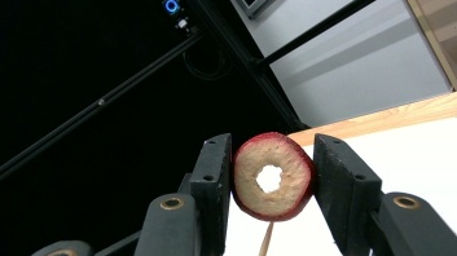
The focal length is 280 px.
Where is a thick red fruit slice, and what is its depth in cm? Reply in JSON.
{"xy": [269, 149], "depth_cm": 7.9}
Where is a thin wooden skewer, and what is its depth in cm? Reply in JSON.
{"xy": [264, 248], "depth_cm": 36.8}
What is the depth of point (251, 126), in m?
1.646
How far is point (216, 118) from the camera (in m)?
1.528
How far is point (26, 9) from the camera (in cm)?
110.1
